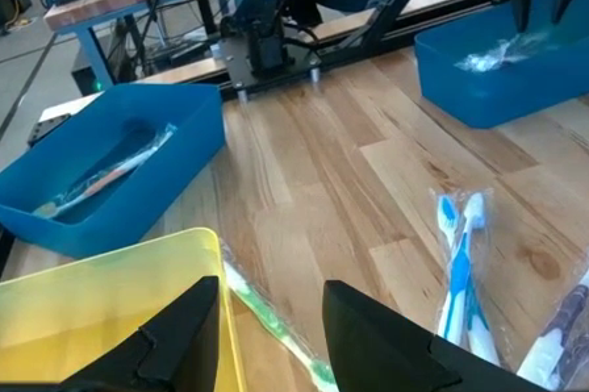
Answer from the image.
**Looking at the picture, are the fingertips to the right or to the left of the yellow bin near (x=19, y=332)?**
right

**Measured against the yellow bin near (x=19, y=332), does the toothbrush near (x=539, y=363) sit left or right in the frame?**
right

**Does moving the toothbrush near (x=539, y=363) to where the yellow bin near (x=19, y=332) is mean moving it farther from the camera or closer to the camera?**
farther

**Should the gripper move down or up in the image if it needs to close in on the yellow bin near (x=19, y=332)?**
down

